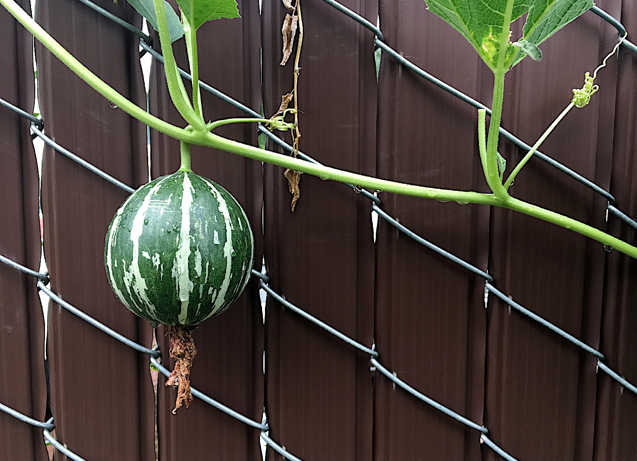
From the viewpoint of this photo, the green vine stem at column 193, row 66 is eleven inches away.
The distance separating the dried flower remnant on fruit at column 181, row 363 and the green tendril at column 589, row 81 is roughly eleven inches.
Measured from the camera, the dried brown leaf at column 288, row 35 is thirteen inches away.
